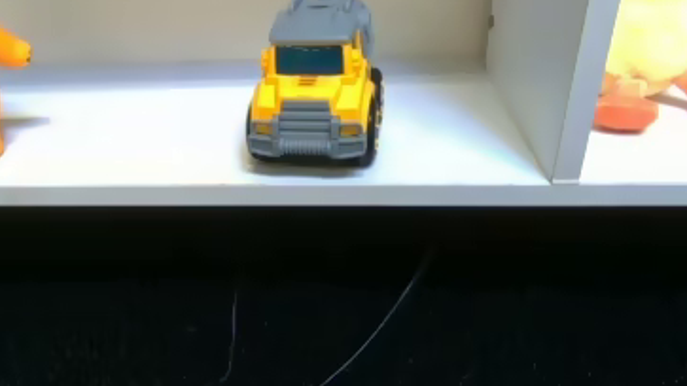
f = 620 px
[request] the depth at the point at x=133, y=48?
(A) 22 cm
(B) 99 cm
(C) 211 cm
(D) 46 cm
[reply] D
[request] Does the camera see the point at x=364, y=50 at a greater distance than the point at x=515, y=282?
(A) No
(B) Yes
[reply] A
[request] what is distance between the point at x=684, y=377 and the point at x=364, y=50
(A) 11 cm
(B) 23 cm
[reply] B
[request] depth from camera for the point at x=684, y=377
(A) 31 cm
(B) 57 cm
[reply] A
